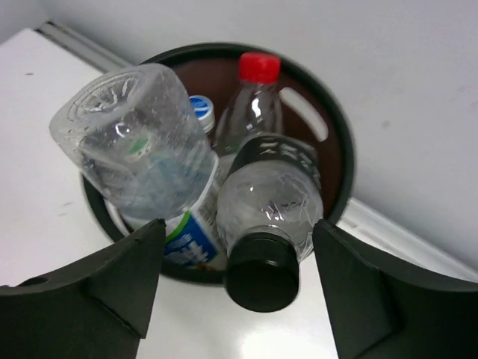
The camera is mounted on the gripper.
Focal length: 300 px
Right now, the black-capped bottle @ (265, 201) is 0.020 m from the gripper tips.
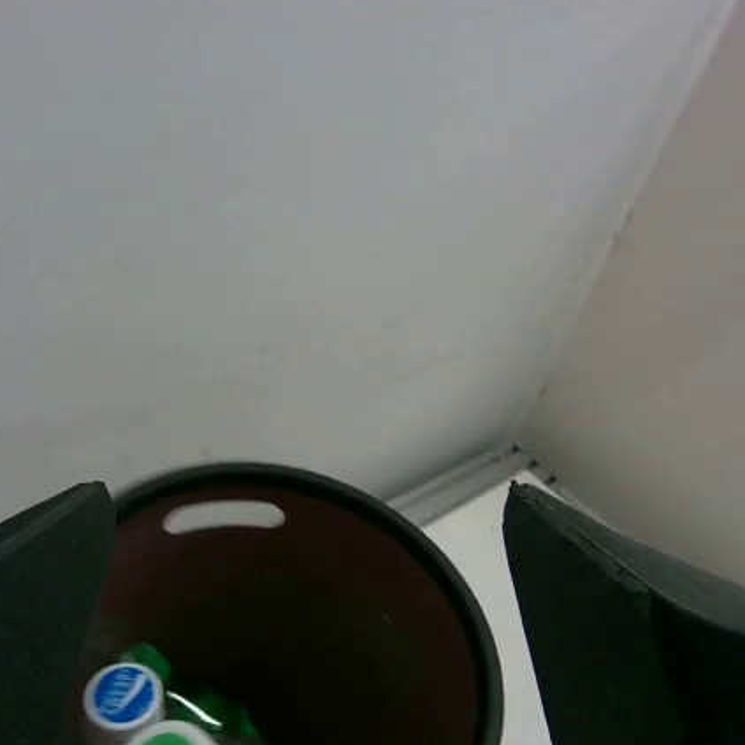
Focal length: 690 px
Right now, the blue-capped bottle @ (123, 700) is 0.175 m from the gripper tips.
